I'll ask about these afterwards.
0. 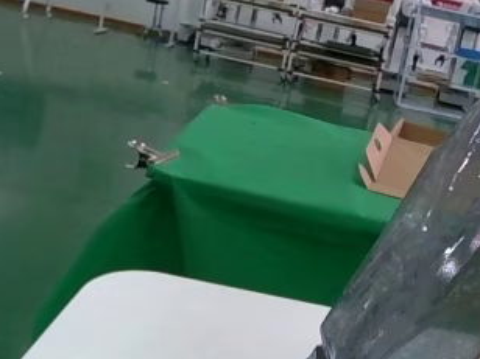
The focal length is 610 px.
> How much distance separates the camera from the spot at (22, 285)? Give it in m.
1.90 m
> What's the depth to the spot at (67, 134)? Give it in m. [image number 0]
3.43 m
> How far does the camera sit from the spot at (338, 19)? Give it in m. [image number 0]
6.72 m
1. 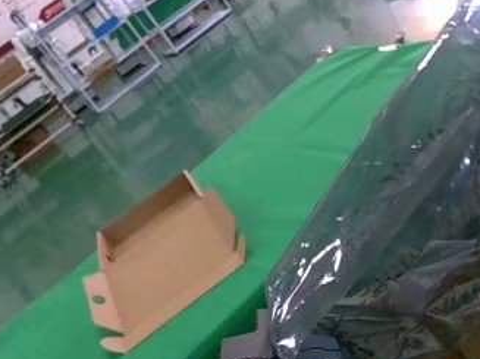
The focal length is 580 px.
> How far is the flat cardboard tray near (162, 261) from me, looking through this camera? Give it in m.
1.10 m
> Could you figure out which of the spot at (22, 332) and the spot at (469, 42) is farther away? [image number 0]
the spot at (469, 42)
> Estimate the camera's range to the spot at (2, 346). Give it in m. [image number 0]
1.62 m
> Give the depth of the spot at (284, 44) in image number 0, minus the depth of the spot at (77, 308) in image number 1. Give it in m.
5.93 m
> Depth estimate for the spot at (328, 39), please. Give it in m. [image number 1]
4.46 m
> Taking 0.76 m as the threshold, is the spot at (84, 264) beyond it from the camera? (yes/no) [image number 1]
yes
